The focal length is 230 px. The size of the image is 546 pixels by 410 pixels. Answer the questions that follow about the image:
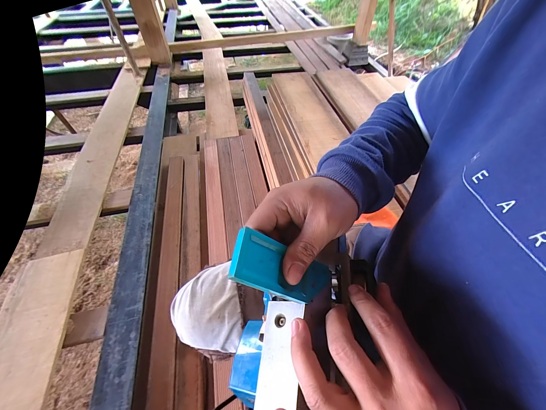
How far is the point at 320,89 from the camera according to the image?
107.8 cm

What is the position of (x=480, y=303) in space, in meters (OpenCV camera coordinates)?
(0.173, 0.082, 0.192)

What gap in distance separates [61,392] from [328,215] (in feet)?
6.517

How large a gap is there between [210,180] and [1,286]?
201.9cm

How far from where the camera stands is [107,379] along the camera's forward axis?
600 mm

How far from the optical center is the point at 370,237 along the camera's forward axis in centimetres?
38.5

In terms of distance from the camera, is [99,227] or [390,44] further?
[99,227]

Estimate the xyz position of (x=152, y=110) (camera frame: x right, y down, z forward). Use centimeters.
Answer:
(-81.1, -63.5, 155.0)

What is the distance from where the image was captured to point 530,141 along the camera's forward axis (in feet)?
0.528

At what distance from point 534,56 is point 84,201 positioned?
1.276 meters

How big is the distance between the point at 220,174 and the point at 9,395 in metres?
0.941

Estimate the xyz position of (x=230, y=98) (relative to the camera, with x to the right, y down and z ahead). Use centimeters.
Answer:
(-33.2, -82.9, 178.8)

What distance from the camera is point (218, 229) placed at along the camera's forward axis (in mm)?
928

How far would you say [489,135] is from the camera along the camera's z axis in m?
0.196

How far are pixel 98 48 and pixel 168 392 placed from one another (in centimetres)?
258.2

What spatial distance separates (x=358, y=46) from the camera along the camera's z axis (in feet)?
6.631

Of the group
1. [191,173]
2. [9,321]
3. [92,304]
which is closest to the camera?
[9,321]

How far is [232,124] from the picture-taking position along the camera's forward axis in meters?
1.485

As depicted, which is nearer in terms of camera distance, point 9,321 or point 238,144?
point 9,321

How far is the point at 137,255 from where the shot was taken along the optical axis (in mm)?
823

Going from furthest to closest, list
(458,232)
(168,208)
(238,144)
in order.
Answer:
(238,144) > (168,208) > (458,232)

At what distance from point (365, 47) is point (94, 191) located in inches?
92.39

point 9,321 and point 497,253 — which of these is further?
point 9,321
